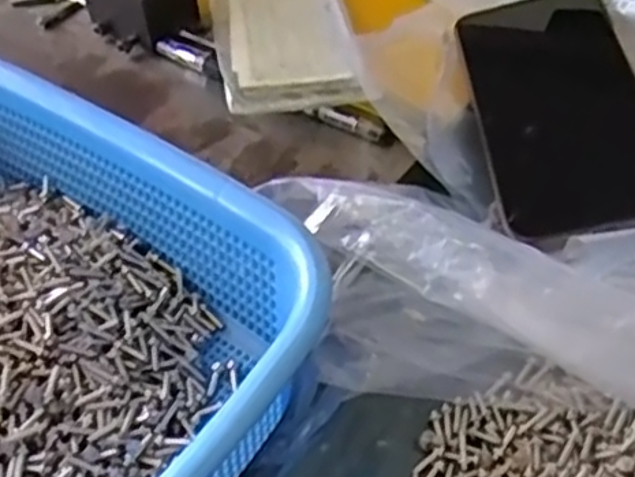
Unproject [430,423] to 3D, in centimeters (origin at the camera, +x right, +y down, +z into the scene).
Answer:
(4.4, 7.2, 32.8)

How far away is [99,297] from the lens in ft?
1.156

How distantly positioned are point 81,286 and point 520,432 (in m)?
0.188

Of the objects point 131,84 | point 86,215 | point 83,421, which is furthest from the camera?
point 131,84

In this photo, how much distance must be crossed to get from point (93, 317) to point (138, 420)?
48 millimetres

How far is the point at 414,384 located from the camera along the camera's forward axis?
13.01 inches

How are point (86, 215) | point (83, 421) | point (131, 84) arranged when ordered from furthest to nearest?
point (131, 84) → point (86, 215) → point (83, 421)

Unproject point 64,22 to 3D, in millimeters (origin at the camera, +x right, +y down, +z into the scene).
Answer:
(-152, -130, 506)

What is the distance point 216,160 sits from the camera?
1.367ft

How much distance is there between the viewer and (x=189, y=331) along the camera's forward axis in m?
0.359

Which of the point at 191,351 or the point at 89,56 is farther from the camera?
the point at 89,56

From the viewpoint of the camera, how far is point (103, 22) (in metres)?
0.487

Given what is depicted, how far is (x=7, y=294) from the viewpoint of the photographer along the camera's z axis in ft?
1.136

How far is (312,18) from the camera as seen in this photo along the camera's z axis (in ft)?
1.522

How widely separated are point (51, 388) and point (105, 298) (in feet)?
0.146

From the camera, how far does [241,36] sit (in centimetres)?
45.0

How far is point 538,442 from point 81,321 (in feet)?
0.611

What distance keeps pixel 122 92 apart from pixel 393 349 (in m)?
0.222

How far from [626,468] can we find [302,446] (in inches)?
4.62

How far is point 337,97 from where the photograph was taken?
405 millimetres

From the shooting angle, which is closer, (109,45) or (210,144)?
(210,144)

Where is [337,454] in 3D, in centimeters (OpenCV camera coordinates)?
(0.8, 8.3, 32.0)
